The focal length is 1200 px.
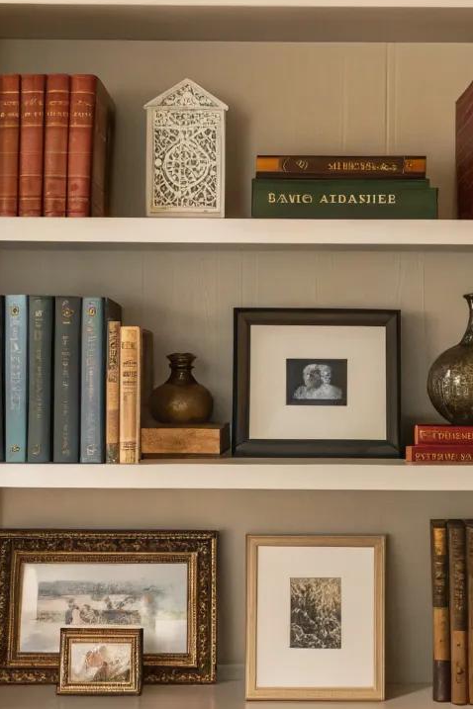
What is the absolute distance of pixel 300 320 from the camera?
2268mm

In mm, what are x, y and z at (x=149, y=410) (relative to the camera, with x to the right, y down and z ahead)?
(-165, 109, 2308)

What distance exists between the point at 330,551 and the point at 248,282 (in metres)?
0.55

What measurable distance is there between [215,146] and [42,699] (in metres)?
1.07

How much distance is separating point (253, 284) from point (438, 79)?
543 mm

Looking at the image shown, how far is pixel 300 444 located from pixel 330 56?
0.77 m

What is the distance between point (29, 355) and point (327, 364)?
0.55 metres

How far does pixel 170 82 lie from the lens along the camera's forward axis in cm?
239

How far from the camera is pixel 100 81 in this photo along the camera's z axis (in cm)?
229

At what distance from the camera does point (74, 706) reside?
7.18 feet

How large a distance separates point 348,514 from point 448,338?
1.31 feet

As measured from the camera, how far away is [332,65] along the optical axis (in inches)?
93.1

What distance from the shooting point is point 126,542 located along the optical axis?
233cm

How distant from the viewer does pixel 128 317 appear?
2.39 m

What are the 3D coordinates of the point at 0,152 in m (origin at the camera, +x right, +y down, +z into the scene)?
(-0.42, -0.36, 2.17)

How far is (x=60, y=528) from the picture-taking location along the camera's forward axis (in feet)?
7.82

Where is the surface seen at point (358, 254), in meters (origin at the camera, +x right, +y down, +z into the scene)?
(0.24, -0.20, 2.35)

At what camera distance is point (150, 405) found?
2295 millimetres
